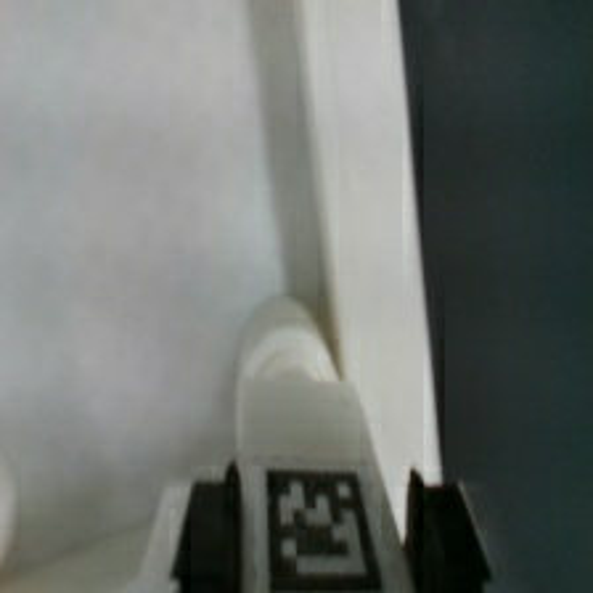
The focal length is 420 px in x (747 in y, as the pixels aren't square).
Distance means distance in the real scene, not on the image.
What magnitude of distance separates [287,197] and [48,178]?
80mm

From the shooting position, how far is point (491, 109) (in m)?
0.154

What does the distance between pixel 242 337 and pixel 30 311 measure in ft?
0.239

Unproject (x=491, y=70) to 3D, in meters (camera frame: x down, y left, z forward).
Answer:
(-0.045, -0.069, 0.152)

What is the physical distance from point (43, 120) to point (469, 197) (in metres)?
0.150

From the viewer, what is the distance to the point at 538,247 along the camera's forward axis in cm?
16.1

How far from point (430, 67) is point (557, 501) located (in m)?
0.114

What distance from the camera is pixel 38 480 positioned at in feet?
0.496

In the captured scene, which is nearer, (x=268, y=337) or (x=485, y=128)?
(x=268, y=337)

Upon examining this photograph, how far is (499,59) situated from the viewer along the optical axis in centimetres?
15.2

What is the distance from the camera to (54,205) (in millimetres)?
142

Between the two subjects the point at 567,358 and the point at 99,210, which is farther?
the point at 567,358

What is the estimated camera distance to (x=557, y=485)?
17.3cm

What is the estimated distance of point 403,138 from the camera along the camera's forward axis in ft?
0.407

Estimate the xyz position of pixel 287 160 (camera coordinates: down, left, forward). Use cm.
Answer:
(-2.6, 0.5, 14.7)

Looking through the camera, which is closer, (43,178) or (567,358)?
(43,178)

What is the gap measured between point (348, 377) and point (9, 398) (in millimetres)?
119

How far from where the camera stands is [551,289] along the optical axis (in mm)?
164

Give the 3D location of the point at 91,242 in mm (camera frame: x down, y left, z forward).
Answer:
(-10, 72, 145)

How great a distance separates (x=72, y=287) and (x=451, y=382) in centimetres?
14.0

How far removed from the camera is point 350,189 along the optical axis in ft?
0.408
